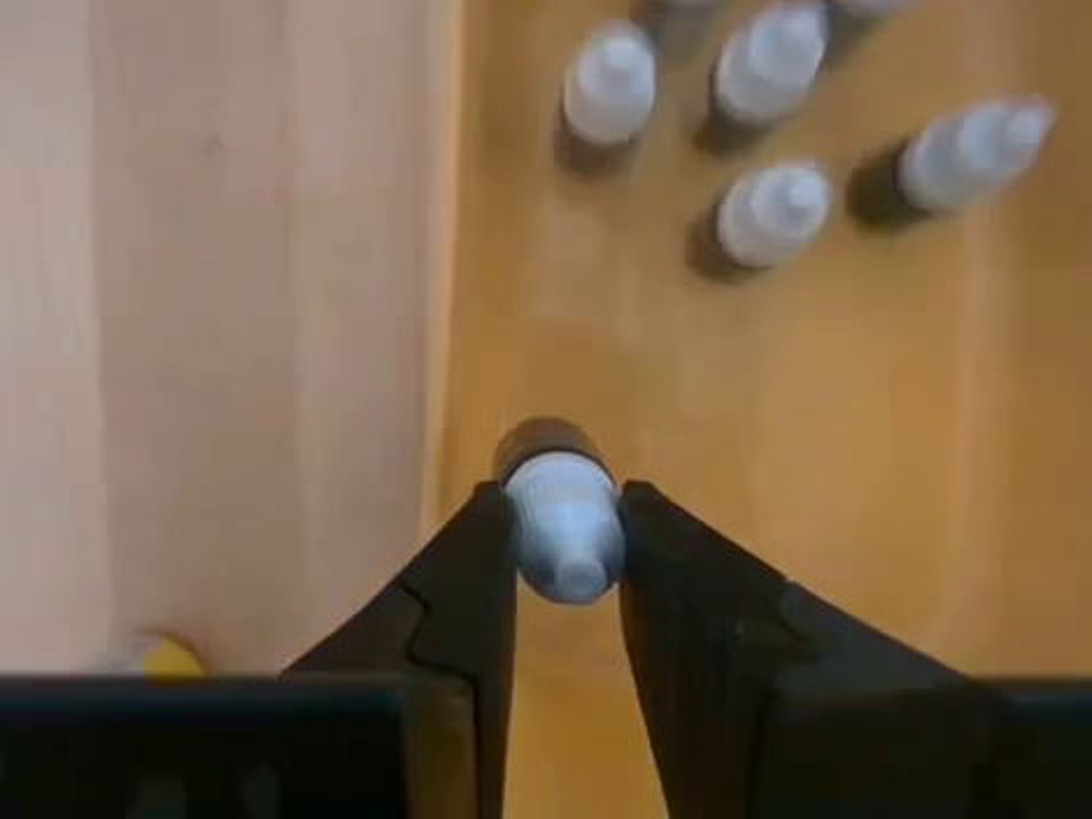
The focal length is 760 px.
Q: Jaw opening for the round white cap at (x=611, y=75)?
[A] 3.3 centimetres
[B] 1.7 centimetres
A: B
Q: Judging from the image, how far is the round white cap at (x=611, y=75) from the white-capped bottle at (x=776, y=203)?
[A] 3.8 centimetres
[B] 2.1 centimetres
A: A
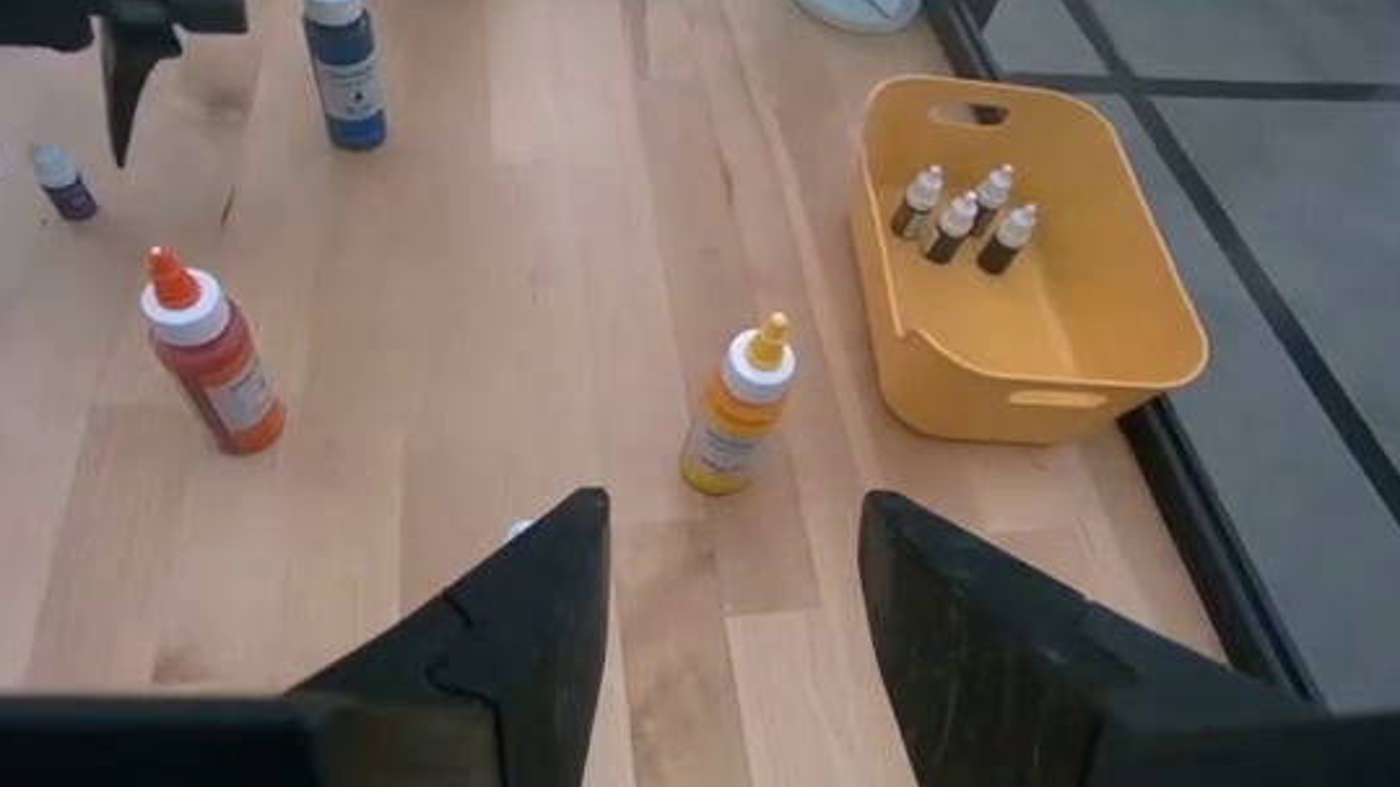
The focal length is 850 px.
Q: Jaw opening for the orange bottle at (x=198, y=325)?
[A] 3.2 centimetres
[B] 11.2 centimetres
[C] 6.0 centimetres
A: A
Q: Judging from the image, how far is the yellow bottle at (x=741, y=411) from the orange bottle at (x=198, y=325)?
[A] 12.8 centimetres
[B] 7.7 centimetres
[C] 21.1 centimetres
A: C
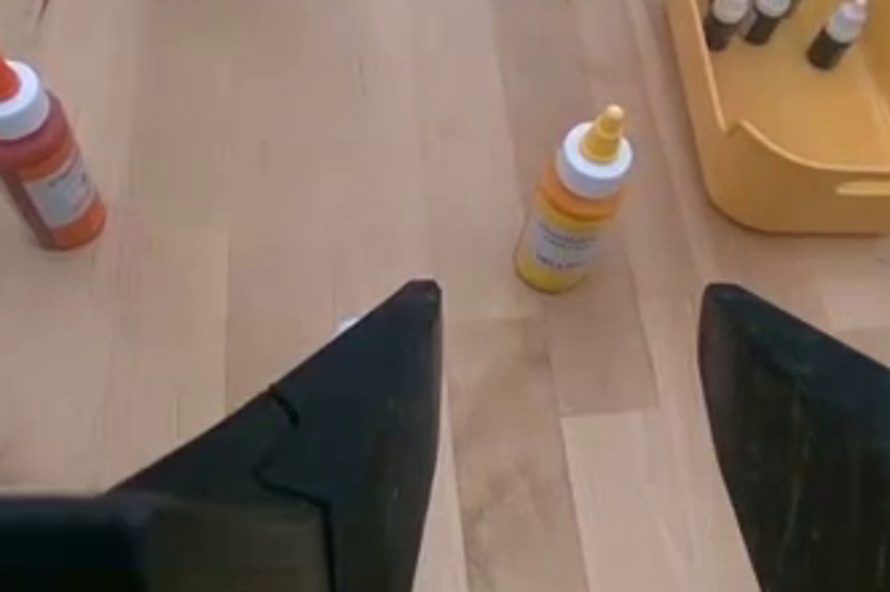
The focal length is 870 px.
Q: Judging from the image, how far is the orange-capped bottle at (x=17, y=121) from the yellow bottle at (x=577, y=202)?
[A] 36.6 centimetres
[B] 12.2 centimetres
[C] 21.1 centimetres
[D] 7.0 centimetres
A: C
